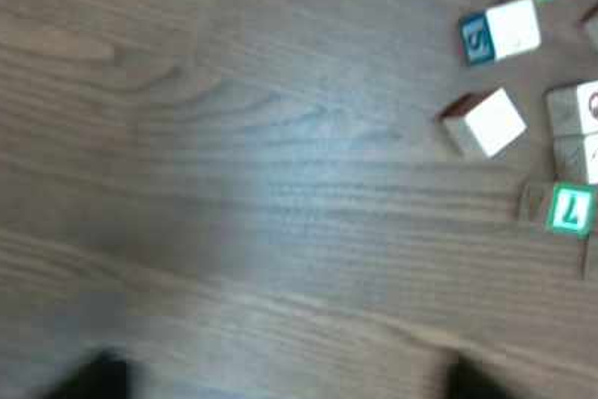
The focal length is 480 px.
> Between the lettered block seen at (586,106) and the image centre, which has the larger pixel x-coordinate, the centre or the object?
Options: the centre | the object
the object
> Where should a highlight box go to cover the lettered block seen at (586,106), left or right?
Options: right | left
right
